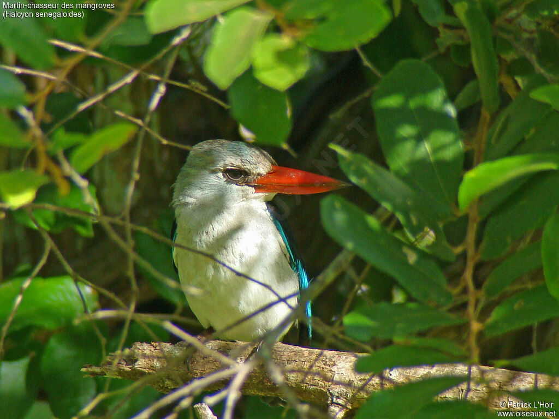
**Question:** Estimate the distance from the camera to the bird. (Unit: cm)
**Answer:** 43.7 cm

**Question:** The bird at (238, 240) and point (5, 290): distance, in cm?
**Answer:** 12.6 cm

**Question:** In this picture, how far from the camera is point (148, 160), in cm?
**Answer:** 55.8 cm

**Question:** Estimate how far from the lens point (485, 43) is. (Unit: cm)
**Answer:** 31.5 cm

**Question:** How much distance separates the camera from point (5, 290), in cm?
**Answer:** 44.2 cm

